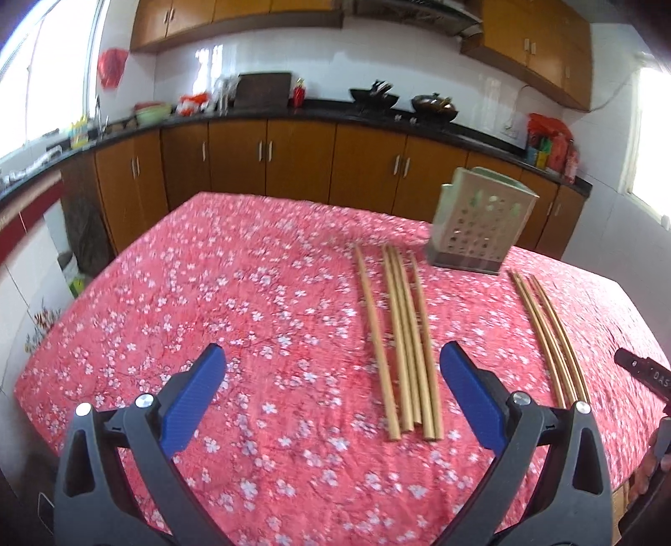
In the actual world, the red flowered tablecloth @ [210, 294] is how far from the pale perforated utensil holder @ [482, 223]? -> 34.7 centimeters
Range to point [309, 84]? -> 149.5 centimeters
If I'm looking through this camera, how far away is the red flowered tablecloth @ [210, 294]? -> 25.2 centimeters
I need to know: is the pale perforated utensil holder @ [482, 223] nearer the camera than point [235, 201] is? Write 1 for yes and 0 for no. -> 1
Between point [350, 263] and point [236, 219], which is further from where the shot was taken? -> point [236, 219]
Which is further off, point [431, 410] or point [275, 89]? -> point [275, 89]
